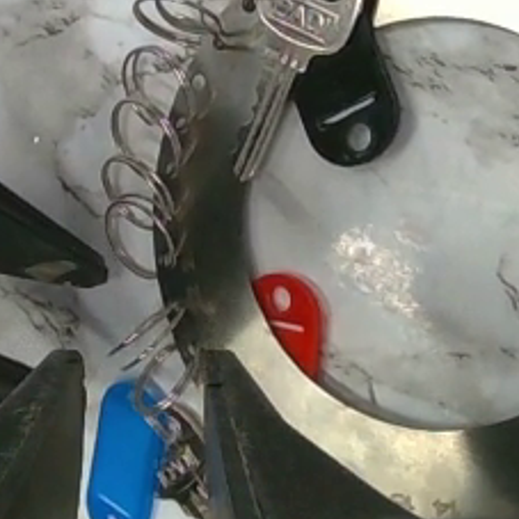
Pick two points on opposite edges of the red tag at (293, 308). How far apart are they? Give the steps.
Physical span ~ 2.4 cm
Edges: (275, 272), (322, 366)
Span in the image = sqrt((322 - 275)**2 + (366 - 272)**2) = 105 px
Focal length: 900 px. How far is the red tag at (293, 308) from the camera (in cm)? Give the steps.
Distance = focal length * physical span / span in the image = 900 * 2.4 / 105 = 20.6 cm
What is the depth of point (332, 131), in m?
0.198
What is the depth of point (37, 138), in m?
0.259
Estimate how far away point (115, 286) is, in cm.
24.6
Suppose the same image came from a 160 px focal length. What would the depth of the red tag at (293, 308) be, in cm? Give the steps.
Distance = focal length * physical span / span in the image = 160 * 2.4 / 105 = 3.7 cm
